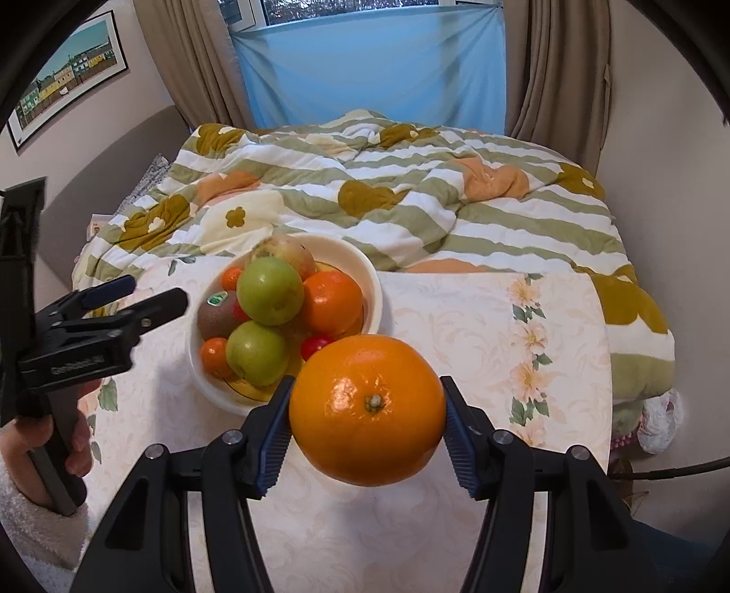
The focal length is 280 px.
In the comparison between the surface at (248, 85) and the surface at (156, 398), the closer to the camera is the surface at (156, 398).
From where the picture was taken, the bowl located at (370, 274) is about 25.2 cm away.
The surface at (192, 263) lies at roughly 36.8 cm from the camera.
